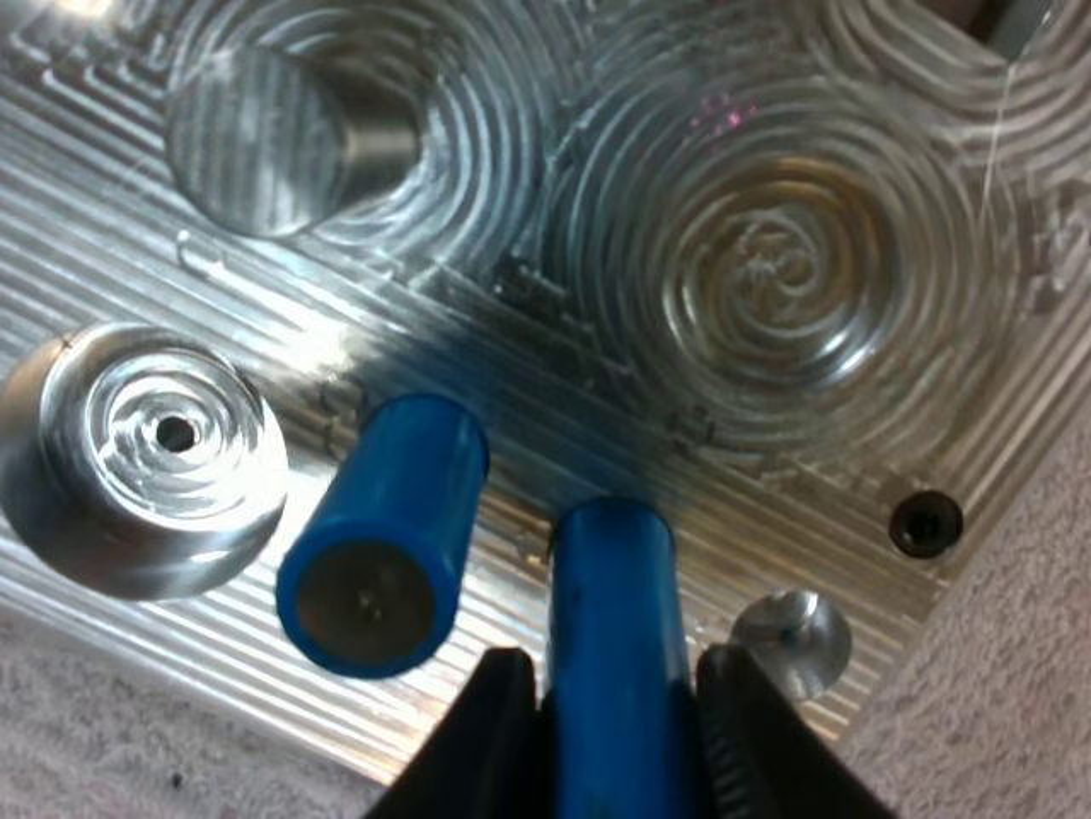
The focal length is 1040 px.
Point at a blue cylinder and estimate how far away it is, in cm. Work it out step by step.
Position in the image: (369, 580)
Opposite edges: (324, 496), (461, 579)
Apparent span = sqrt((461 - 324)^2 + (579 - 496)^2) = 160 px
Real span: about 1.7 cm
Depth = focal length * real span / apparent span = 1040 * 1.7 / 160 = 11.1 cm
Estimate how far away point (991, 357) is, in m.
0.145
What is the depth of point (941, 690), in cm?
22.6
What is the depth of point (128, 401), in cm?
14.8
